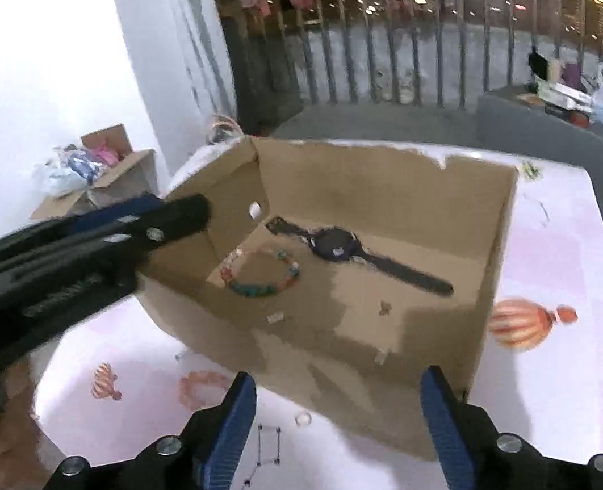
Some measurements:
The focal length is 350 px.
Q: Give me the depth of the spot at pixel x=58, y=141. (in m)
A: about 1.309 m
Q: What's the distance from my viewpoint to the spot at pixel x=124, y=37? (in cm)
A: about 97.9 cm
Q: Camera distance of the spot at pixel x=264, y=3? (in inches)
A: about 57.6 in
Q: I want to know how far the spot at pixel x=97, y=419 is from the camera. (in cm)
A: about 26.9 cm
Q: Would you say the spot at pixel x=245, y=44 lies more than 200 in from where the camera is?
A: nope
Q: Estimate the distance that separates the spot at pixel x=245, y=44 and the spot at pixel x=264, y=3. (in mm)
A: about 777 mm
